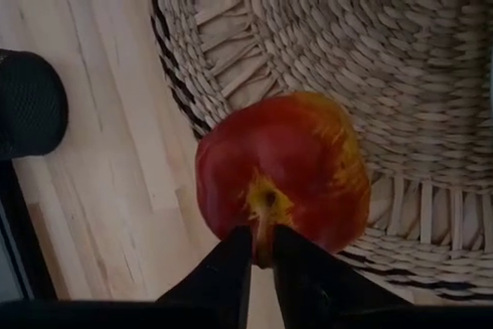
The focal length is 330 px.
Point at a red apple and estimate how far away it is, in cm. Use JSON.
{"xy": [286, 172], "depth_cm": 11.1}
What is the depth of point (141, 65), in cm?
22.2
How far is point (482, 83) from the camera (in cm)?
15.5
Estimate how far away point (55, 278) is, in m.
0.29
